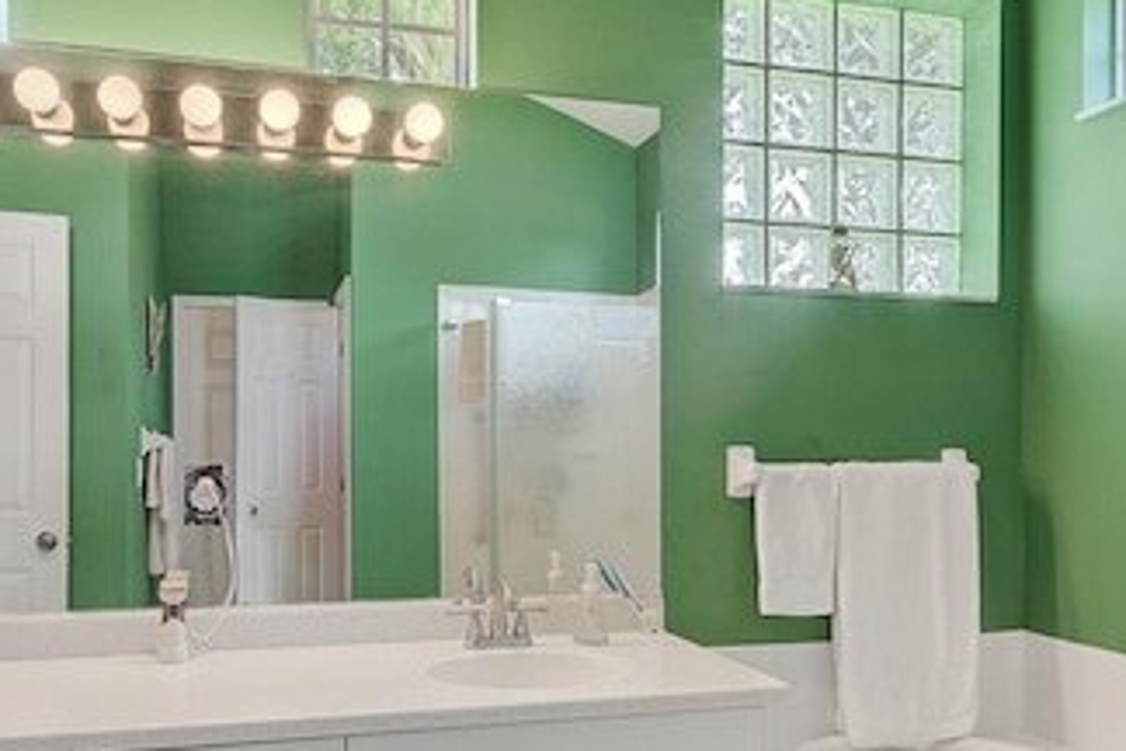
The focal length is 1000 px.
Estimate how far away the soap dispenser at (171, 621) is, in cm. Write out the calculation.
Endpoints: (173, 568), (173, 663)
Physical size ≈ 19.5 cm
Apparent size = 663 - 568 = 95 px
Distance = focal length * physical size / apparent size = 1000 * 19.5 / 95 = 205.3 cm
